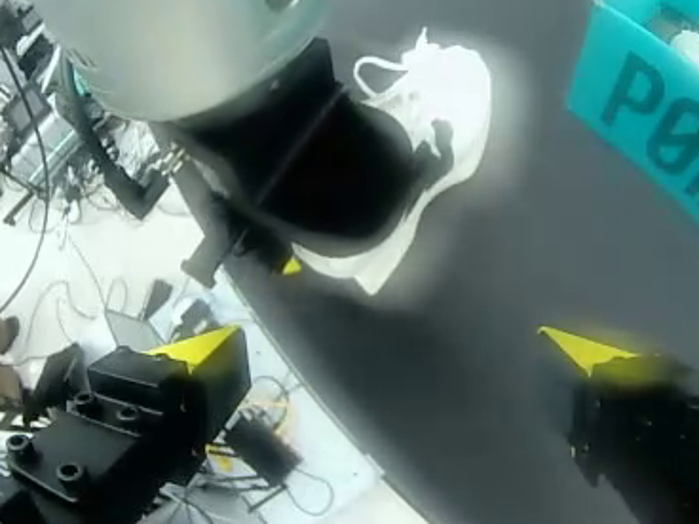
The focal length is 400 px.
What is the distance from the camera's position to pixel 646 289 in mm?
310

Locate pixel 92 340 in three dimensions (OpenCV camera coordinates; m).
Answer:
(-0.737, 0.258, 0.970)

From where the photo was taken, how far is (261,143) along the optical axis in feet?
0.475

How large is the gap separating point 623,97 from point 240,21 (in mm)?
367

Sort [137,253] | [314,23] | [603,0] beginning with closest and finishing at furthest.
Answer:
[314,23]
[603,0]
[137,253]

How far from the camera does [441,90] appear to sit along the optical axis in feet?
1.136

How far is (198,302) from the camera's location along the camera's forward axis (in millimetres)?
1117

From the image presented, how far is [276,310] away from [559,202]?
0.304 metres

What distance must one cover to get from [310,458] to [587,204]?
0.905 meters

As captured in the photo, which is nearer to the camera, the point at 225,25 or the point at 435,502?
the point at 225,25

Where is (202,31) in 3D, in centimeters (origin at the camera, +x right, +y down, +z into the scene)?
(-3.8, -5.4, 8.2)

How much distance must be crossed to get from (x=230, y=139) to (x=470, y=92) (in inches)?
11.70

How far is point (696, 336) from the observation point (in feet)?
0.924

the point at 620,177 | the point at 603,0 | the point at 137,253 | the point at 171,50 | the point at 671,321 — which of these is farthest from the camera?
the point at 137,253

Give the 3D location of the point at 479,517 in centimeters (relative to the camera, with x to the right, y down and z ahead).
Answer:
(10.6, 23.9, 29.9)

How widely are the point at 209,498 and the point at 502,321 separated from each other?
880mm

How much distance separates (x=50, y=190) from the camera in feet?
5.540

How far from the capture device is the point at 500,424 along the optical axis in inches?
12.57

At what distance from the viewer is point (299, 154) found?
0.162 meters

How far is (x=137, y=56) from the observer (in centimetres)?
8.3

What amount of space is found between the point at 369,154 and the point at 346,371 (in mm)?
249

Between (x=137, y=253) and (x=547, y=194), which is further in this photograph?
(x=137, y=253)
